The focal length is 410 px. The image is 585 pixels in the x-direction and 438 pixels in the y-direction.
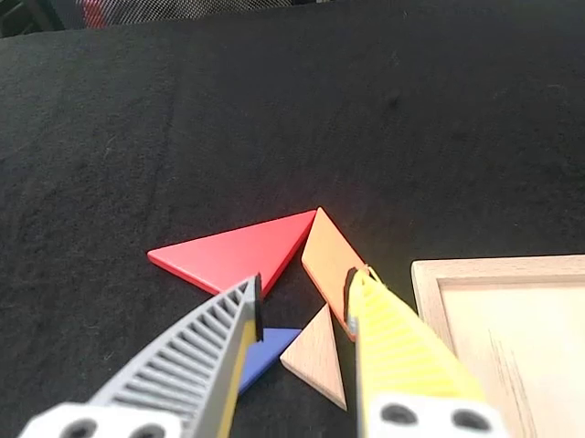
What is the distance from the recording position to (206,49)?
0.357 meters

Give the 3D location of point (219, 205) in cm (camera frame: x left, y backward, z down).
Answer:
(3.6, -24.1, -0.5)

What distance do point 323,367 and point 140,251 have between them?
0.115 meters

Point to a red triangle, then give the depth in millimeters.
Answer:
(233, 255), 209 millimeters

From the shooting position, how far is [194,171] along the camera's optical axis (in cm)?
26.1

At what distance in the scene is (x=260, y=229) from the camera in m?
0.218

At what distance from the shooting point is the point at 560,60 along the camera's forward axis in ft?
0.989

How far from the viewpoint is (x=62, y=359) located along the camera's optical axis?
0.191 meters

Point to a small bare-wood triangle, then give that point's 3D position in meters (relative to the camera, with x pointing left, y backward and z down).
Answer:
[317,357], at (-0.015, -0.179, 0.062)

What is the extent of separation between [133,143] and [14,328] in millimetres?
135

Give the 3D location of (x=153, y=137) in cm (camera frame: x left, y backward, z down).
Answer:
(8.9, -28.7, -5.3)

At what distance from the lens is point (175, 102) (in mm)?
311

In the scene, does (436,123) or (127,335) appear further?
(436,123)

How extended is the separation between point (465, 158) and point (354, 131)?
0.230 feet

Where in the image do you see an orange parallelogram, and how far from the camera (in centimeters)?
[331,255], 20.6 centimeters

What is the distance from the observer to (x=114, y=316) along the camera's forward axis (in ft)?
0.662

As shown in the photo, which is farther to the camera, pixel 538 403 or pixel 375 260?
pixel 375 260

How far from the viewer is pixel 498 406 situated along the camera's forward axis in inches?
6.49

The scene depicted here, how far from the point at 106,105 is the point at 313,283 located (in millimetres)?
219

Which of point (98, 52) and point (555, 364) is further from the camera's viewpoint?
point (98, 52)
